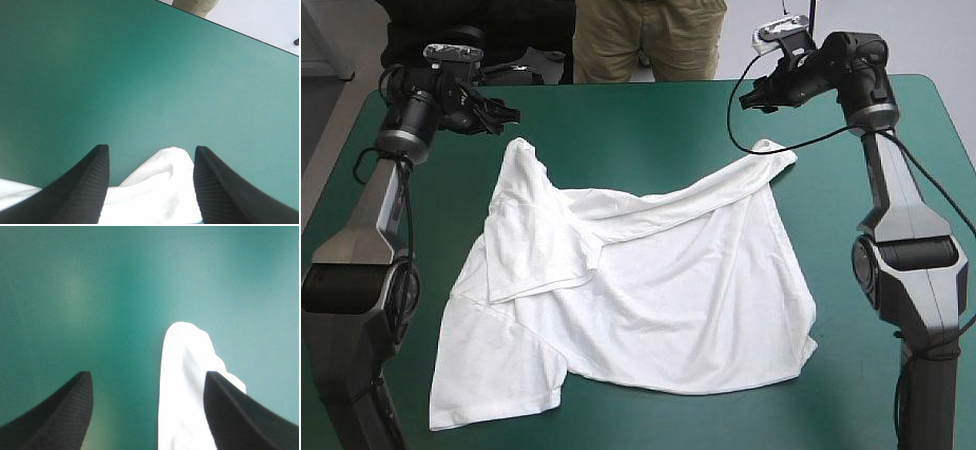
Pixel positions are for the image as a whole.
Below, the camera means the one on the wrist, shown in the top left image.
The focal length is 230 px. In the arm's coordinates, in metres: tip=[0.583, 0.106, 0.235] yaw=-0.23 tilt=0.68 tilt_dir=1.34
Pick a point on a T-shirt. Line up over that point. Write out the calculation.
T-shirt: pixel (159, 187)
Where the gripper would land: (148, 169)
Gap right in the image ≈ 0.014 m
Gap up in the image ≈ -0.019 m
Image right, in the arm's axes = (cos(yaw), sin(yaw)) = (cos(-0.23), sin(-0.23)) = (0.974, -0.228)
Image up, in the arm's axes = (-sin(yaw), cos(yaw)) = (0.228, 0.974)
Move = gap right × image right + gap up × image up = 0.014 × (0.974, -0.228) + (-0.019) × (0.228, 0.974) = (0.009, -0.022) m
New position = tip + move = (0.583, 0.106) + (0.009, -0.022) = (0.592, 0.084) m
Length of the move = √(0.009² + (-0.022)²) = 0.024 m
Lined up before the move (within 0.02 m)? 0.024 ≥ 0.02, so no
